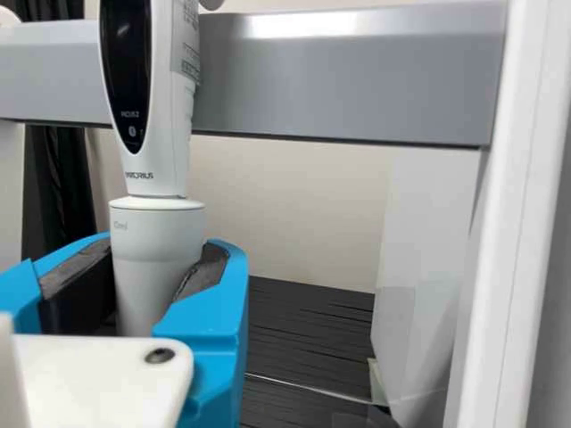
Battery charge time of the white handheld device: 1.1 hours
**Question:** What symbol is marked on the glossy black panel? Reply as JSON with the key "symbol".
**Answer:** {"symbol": "Bluetooth logo"}

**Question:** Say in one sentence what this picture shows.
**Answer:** A blue gripper with dark pads is holding a white handheld device with a glossy black panel in front of a grey bar and a dark floor.

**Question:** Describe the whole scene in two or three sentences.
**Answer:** A white device with a black panel stands upright between blue jaws lined with dark pads on the left. Behind it, a wide grey bar runs across the view between white parts of a frame. Beyond that are a pale wall and a dark, streaked floor.

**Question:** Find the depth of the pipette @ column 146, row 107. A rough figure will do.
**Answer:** 0.11 meters

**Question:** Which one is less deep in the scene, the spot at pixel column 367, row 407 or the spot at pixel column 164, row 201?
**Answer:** the spot at pixel column 164, row 201

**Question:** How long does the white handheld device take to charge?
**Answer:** It takes 1.1 hours to charge.

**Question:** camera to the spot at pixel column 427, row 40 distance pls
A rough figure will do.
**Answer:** 0.14 meters

